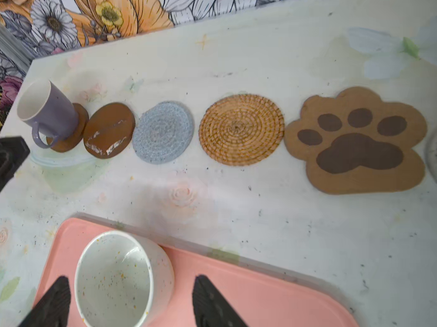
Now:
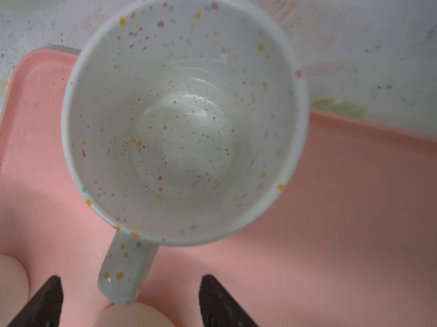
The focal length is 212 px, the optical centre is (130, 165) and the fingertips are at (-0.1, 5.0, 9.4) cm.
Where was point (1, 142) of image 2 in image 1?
[46, 273]
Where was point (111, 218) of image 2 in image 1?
out of view
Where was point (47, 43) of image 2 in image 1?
[76, 211]
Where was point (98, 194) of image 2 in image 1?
[88, 315]
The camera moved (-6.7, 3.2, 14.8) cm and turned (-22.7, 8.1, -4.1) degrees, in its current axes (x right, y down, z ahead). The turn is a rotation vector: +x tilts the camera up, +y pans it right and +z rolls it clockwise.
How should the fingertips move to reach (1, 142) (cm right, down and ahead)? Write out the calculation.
Match in image 1: (46, 273)
Lens distortion: small, but non-square pixels can throw off triangulation
Depth ≈ 21.4 cm
Right of the camera = (x − centre x) × depth ÷ focal length = (1 − 130) × 21.4 ÷ 212 = -13.0 cm
Down from the camera = (y − centre y) × depth ÷ focal length = (142 − 165) × 21.4 ÷ 212 = -2.3 cm
Offset = (right, down, depth) − fingertips = (-13.0, -2.3, 21.4) − (-0.1, 5.0, 9.4) = (-12.9, -7.3, 12.0) cm
If I closed now, would that point be between the fingertips? no
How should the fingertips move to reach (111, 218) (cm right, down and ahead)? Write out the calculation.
Match in image 1: out of view, so can't triangulate
Depth ≈ 8.3 cm
Right of the camera ≈ -0.7 cm
Down from the camera ≈ 1.9 cm
Offset = (right, down, depth) − fingertips = (-0.7, 1.9, 8.3) − (-0.1, 5.0, 9.4) = (-0.6, -3.1, -1.1) cm
If I closed now, would that point be between the fingertips? no
